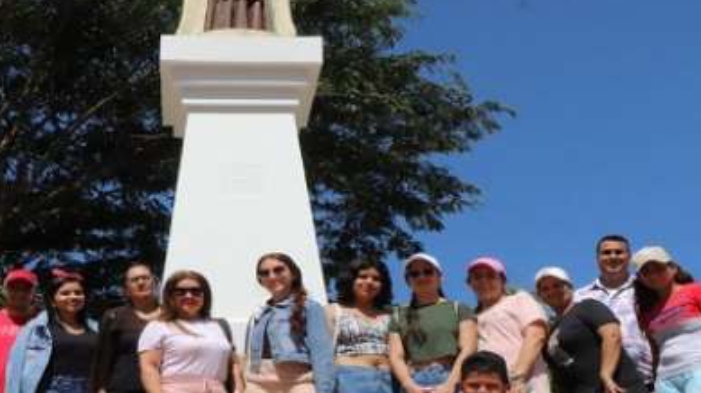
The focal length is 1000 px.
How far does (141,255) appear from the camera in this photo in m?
15.6

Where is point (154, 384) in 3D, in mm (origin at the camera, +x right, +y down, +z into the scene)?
(-787, 758, 3934)

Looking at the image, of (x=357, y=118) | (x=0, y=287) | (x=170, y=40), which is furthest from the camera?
(x=357, y=118)

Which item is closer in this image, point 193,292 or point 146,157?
point 193,292

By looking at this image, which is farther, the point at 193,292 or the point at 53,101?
the point at 53,101

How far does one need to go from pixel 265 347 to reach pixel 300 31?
10.6 meters

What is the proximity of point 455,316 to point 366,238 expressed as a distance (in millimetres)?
10869

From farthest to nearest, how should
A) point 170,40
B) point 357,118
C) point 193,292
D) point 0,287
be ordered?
point 357,118 → point 0,287 → point 170,40 → point 193,292

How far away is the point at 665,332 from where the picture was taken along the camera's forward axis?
4.49m

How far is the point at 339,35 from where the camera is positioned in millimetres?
14840

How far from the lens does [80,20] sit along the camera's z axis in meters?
14.7

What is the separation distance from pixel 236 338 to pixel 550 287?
1634 millimetres

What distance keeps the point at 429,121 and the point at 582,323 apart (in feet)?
36.3

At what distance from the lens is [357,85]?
14.5 meters

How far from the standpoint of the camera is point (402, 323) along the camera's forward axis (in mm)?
4770

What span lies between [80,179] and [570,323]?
38.5 ft

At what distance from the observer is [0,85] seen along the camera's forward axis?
14.9 meters

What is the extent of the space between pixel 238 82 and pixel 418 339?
2282 mm

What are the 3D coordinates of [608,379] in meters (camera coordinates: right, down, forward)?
(1.08, 0.77, 4.35)

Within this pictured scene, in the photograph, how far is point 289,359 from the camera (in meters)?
4.23

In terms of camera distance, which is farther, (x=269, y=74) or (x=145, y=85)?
(x=145, y=85)

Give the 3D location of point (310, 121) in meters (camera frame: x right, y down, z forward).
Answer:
(-0.58, -1.07, 14.40)

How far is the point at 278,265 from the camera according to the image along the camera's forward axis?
4.47m
